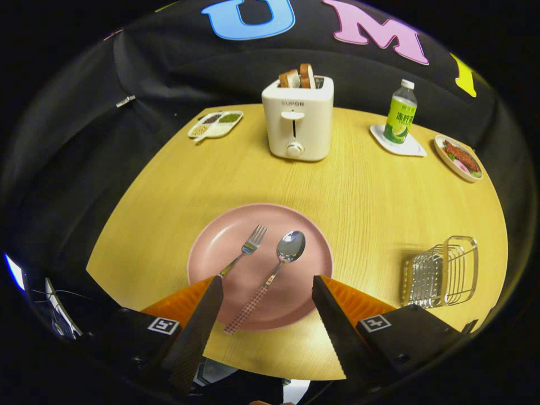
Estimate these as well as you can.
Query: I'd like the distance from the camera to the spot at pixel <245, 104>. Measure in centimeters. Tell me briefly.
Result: The camera is separated from the spot at pixel <245, 104> by 67.0 cm.
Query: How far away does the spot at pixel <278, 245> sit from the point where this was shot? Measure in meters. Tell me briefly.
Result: Along the camera's viewing axis, the spot at pixel <278, 245> is 0.260 m out.
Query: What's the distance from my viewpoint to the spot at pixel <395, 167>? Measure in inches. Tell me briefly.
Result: The estimated depth of the spot at pixel <395, 167> from the camera is 13.1 in.
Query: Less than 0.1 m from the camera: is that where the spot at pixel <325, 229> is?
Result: Nope
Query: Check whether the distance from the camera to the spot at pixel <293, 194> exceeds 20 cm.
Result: Yep
